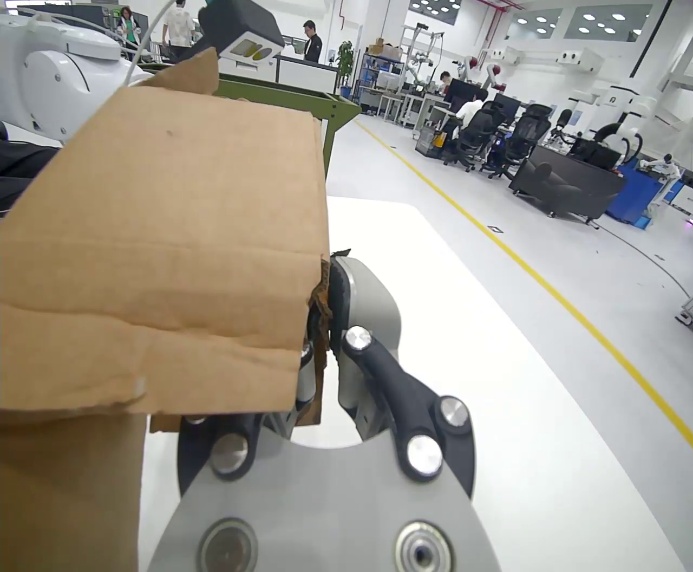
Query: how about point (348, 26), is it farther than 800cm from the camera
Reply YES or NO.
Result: NO
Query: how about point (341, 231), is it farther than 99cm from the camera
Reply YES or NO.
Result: NO
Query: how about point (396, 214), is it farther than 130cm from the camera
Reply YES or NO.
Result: NO
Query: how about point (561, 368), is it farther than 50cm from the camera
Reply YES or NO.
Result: YES
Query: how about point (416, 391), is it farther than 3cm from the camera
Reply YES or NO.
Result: YES
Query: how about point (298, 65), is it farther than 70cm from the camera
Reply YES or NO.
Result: YES
